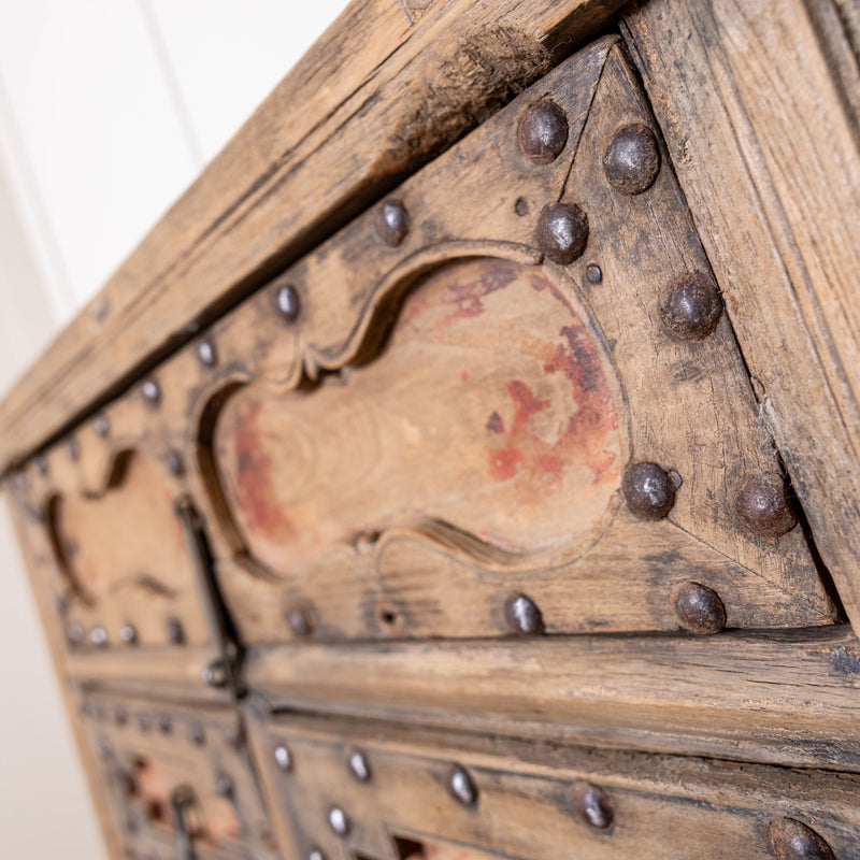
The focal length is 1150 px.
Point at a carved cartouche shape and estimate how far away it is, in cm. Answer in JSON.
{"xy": [433, 429], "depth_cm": 43.5}
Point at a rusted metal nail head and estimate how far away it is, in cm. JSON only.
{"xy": [632, 159], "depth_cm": 33.5}
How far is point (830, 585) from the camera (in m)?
0.332
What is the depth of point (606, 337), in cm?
35.8
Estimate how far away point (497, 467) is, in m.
0.416
